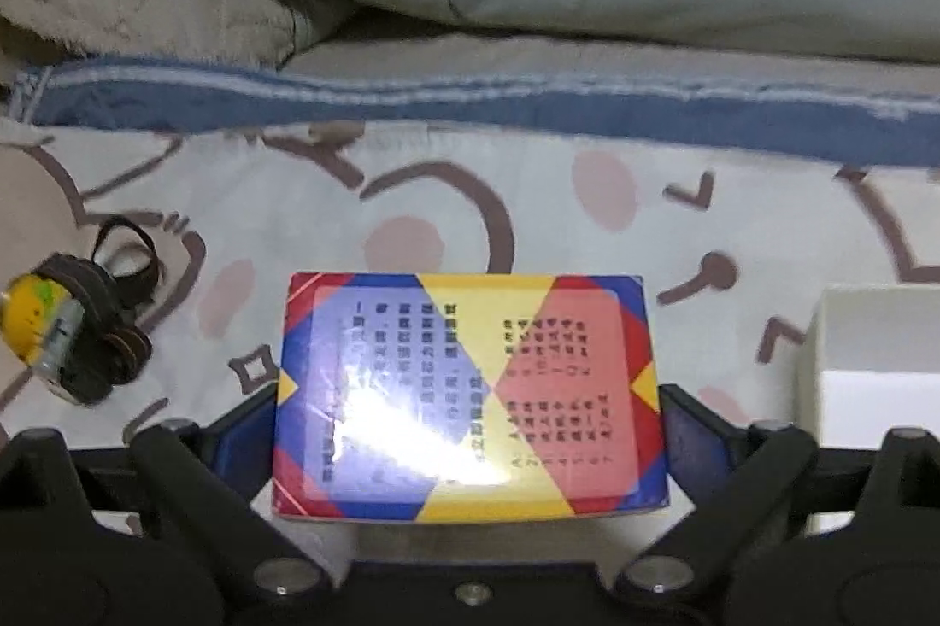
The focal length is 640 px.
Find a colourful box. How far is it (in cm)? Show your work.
Pixel: (429, 396)
Edge pixels: (278, 397), (658, 400)
Apparent size = √((658 − 278)² + (400 − 397)²) = 380 px
Actual size ≈ 7.6 cm
Depth = focal length × actual size / apparent size = 640 × 7.6 / 380 = 12.8 cm
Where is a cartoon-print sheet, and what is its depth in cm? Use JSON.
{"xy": [732, 242], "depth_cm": 27.6}
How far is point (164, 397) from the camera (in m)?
0.29
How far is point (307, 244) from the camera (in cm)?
33.6
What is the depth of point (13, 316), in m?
0.29
